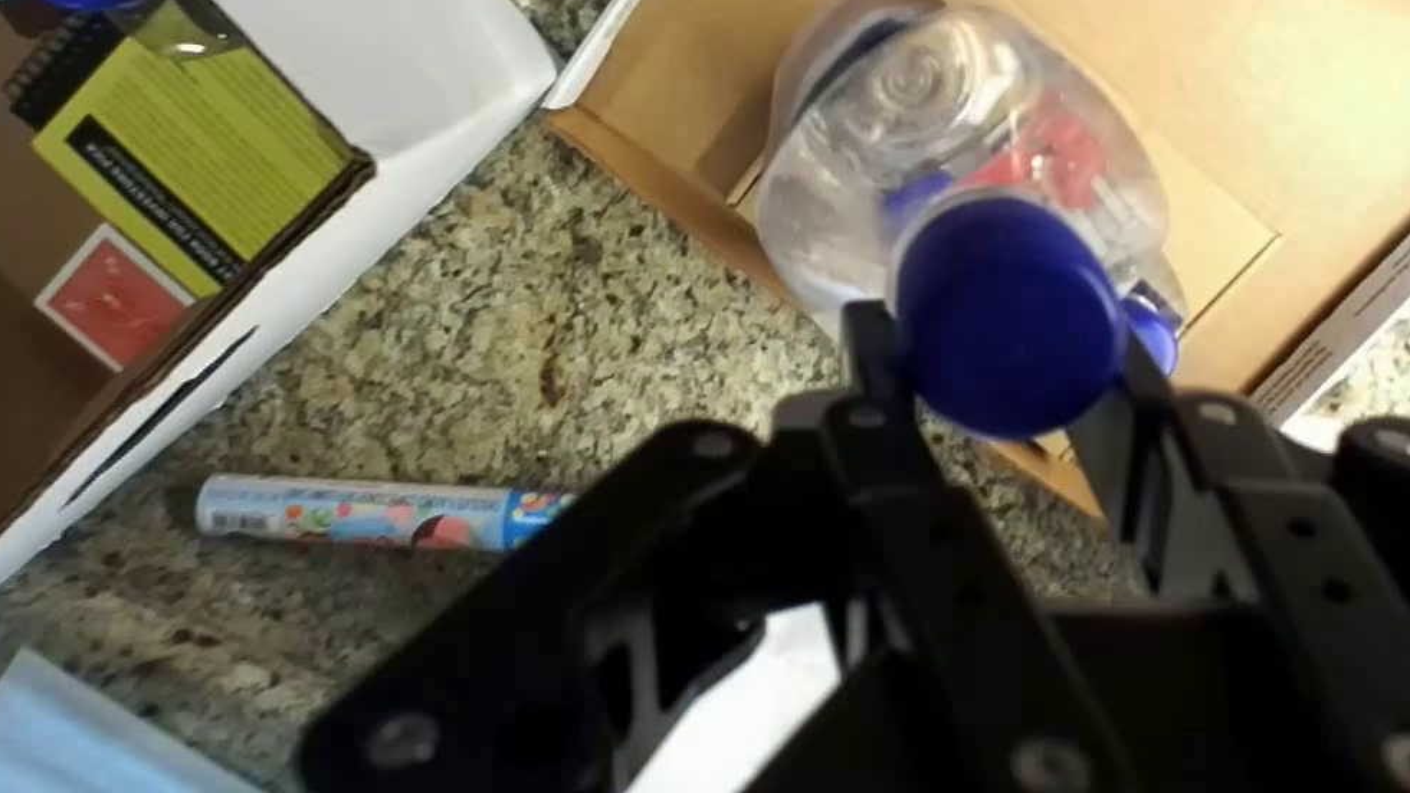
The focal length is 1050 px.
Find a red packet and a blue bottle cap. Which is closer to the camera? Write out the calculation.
Red packet: at (110, 298), depth ≈ 55.4 cm
Blue bottle cap: at (1012, 323), depth ≈ 14.2 cm
Depths: 14.2 < 55.4
Closer to the camera: blue bottle cap
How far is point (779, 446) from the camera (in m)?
0.129
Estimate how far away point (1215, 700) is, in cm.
8.6
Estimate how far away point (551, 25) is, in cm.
53.1
